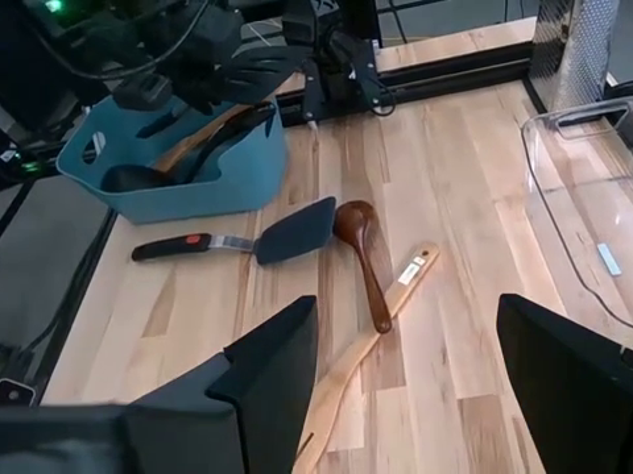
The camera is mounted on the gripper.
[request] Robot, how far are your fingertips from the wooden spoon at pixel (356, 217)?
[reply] 42.7 cm
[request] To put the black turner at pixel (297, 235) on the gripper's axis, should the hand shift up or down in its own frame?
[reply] Down
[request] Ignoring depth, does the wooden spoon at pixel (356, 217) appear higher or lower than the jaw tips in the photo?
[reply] Higher
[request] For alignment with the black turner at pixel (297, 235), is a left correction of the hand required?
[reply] Yes
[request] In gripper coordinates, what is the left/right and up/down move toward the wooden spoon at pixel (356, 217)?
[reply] 3.3 cm to the left, 11.0 cm down
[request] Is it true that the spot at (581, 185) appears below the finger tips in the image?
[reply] No
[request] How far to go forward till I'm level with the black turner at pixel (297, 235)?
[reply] 38.5 cm
